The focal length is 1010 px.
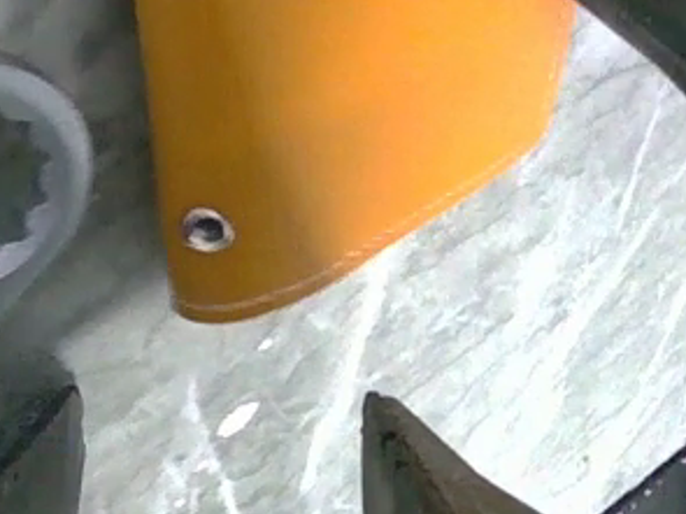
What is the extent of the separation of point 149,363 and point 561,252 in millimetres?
105

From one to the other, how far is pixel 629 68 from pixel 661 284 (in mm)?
78

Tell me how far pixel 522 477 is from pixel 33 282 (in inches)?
6.68

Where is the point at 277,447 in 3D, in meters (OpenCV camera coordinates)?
(-0.013, 0.036, 0.189)

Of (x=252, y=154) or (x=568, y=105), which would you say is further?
(x=568, y=105)

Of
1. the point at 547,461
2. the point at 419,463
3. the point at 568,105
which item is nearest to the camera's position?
the point at 419,463

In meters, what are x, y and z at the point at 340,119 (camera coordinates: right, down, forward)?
(-0.001, -0.018, 0.135)

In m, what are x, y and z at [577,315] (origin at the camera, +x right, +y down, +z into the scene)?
(0.055, 0.014, 0.243)

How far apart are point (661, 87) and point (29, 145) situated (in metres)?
0.144

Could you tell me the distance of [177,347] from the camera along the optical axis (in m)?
0.158

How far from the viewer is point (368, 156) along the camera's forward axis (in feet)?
0.468

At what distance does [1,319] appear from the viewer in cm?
13.3

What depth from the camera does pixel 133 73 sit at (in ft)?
0.426

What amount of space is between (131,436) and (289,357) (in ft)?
0.107

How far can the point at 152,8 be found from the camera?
0.117 metres

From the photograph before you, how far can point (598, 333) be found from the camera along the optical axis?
255mm

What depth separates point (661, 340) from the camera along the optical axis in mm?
283

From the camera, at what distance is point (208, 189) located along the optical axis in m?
0.129

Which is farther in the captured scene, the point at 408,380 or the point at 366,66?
the point at 408,380

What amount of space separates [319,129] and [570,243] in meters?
0.106

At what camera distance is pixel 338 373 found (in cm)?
19.0

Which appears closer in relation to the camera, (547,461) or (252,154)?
(252,154)

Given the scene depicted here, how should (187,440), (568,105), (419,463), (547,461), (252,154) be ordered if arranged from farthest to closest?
(547,461), (568,105), (187,440), (252,154), (419,463)
